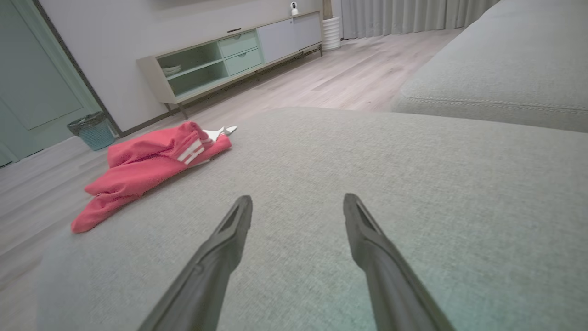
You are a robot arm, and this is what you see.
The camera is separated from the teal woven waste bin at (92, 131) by six feet.
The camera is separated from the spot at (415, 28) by ten feet.
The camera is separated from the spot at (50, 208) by four feet.
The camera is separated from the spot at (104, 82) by six feet.
